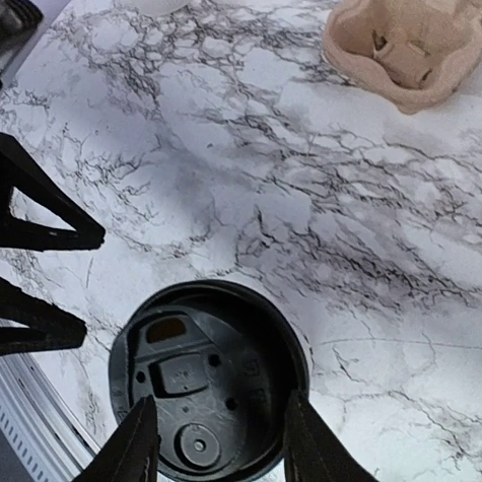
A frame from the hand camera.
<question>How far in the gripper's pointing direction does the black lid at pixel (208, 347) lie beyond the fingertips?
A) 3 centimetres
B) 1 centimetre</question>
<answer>A) 3 centimetres</answer>
